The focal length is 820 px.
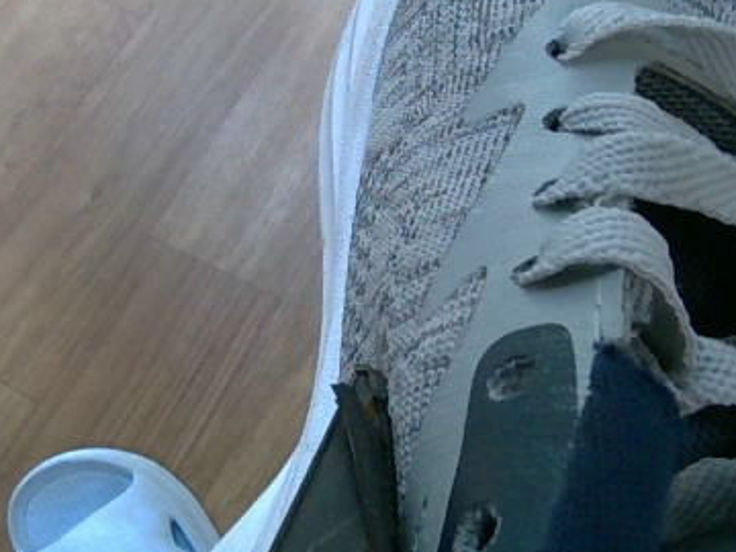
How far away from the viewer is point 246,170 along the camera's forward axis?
641 mm

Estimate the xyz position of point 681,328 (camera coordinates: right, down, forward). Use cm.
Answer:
(2.9, 0.5, 7.8)

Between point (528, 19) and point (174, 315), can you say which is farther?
point (174, 315)

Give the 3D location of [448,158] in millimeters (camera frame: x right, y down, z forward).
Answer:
(10, -14, 99)

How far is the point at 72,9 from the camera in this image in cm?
70.2

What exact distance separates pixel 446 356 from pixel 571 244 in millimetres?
16

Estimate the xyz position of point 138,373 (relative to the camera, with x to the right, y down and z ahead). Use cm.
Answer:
(-16.3, 6.9, 57.6)

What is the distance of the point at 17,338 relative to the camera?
0.583 m

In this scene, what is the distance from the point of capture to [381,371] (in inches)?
3.52

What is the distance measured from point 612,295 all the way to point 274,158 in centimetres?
58.7

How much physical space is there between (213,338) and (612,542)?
540 mm

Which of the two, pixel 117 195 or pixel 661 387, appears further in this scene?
pixel 117 195

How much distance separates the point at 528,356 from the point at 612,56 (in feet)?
0.160

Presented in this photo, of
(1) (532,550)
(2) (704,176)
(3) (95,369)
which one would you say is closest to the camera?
(1) (532,550)

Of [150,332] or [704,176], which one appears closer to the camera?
[704,176]

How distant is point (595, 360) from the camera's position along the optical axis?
2.78 inches

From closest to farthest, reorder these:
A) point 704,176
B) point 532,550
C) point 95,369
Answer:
point 532,550, point 704,176, point 95,369

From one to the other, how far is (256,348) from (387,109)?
483 mm

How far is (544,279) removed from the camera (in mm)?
79

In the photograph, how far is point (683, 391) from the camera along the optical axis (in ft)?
0.268

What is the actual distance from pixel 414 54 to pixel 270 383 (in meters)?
0.477

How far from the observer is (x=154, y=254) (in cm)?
61.2

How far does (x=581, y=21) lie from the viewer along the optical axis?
0.347ft
